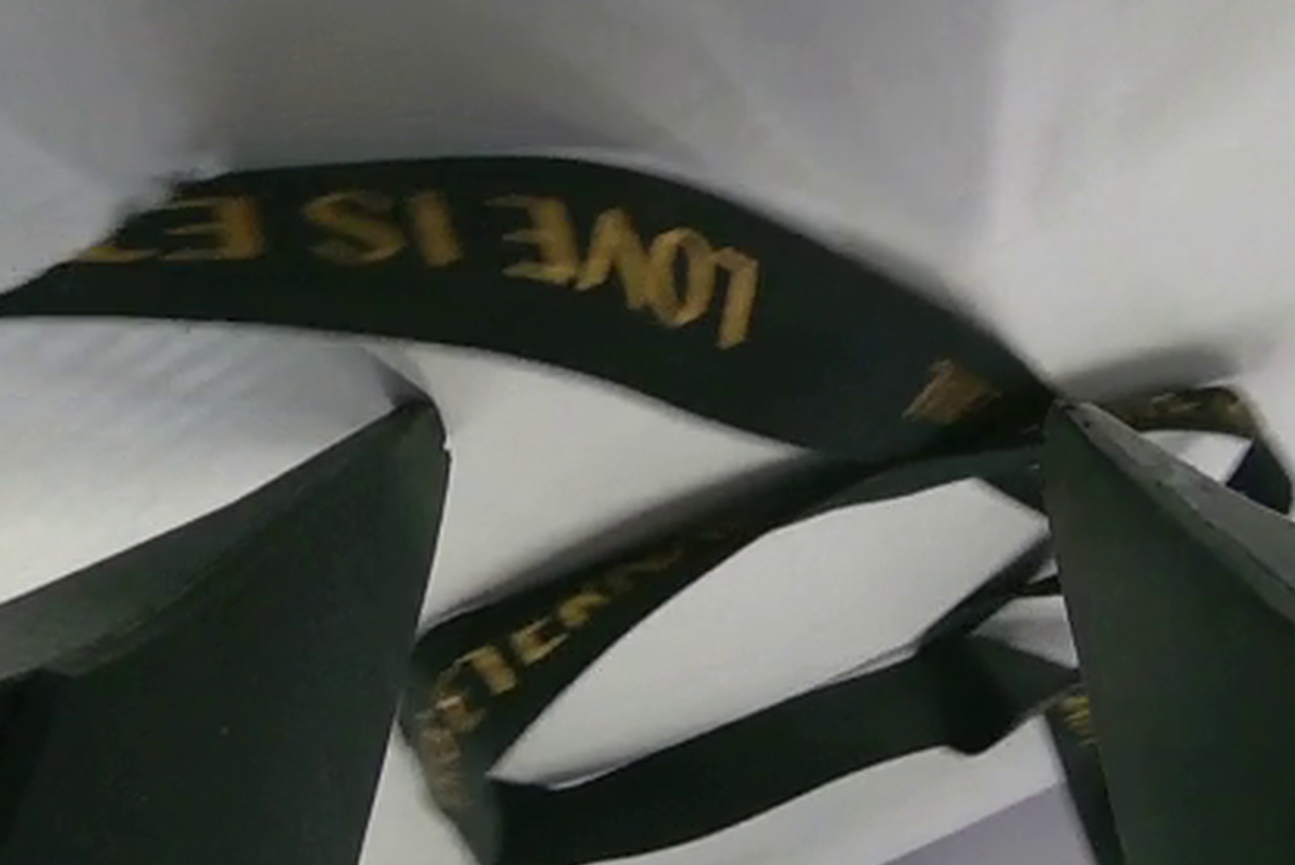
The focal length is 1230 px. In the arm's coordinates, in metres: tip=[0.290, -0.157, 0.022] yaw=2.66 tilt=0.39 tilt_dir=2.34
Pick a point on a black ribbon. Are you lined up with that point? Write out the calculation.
Black ribbon: at (638, 279)
Going straight down, the gripper lands at: (735, 407)
Offset right in the picture: about -0.009 m
Offset up in the picture: about 0.029 m
Picture right, in the arm's axes = (cos(yaw), sin(yaw)) = (cos(2.66), sin(2.66)) = (-0.886, 0.463)
Picture up, in the arm's axes = (-sin(yaw), cos(yaw)) = (-0.463, -0.886)
Move = offset right * picture right + offset up * picture up = -0.009 * (-0.886, 0.463) + 0.029 * (-0.463, -0.886) = (-0.005, -0.030) m
Goal = tip + move = (0.290, -0.157) + (-0.005, -0.030) = (0.285, -0.187) m
Length of the move = sqrt((-0.005)^2 + (-0.030)^2) = 0.030 m
Lined up (within 0.02 m)? 0.030 >= 0.02, so no
